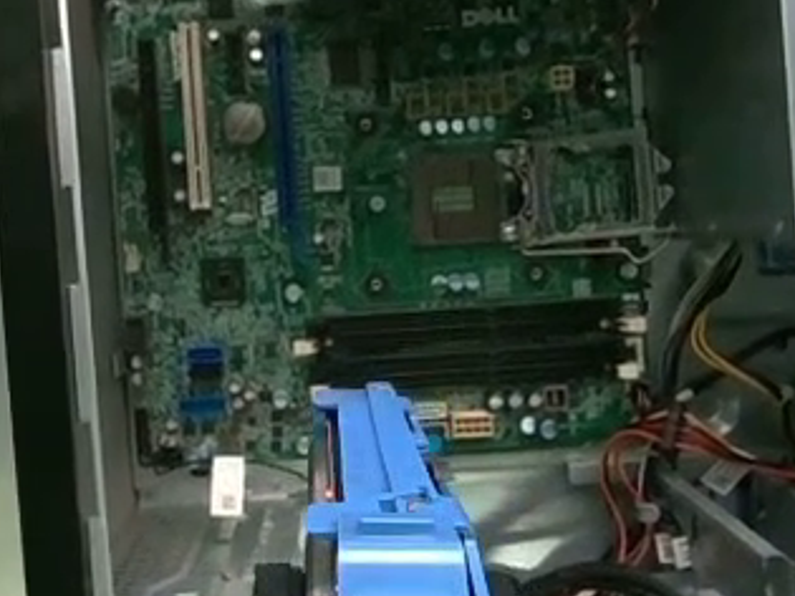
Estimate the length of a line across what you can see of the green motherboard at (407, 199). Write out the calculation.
Real size ≈ 24.6 cm
Opposite edges: (119, 212), (658, 189)
Size in the image = √((658 - 119)² + (212 - 189)²) = 539 px
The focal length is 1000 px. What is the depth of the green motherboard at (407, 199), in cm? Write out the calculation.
Depth = focal length · real size / size in the image = 1000 · 24.6 / 539 = 45.6 cm
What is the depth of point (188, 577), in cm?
37.6
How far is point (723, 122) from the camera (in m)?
0.380
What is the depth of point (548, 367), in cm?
46.4
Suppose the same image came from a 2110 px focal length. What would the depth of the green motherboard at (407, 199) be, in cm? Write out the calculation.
Depth = focal length · real size / size in the image = 2110 · 24.6 / 539 = 96.3 cm
